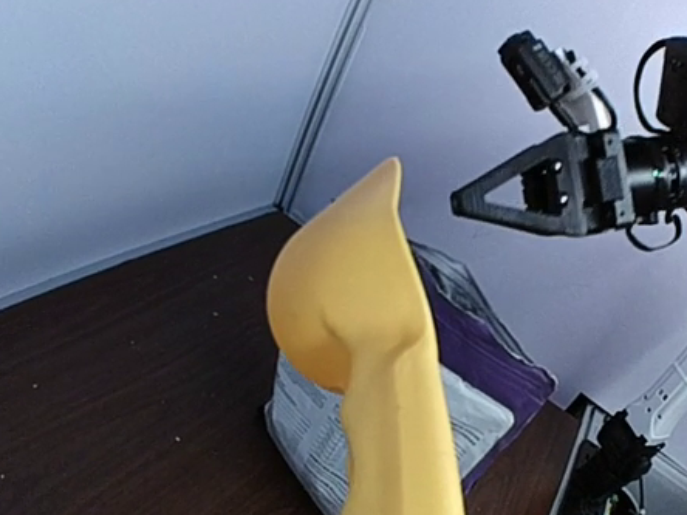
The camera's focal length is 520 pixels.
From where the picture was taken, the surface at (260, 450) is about 56 cm away.
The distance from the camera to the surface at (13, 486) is 41 cm.
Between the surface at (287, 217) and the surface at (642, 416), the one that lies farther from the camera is the surface at (287, 217).
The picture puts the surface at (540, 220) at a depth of 31 cm.
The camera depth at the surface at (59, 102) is 55 cm.
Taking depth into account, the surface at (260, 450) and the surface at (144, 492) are 15 cm apart.
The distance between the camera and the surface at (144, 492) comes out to 47 cm.
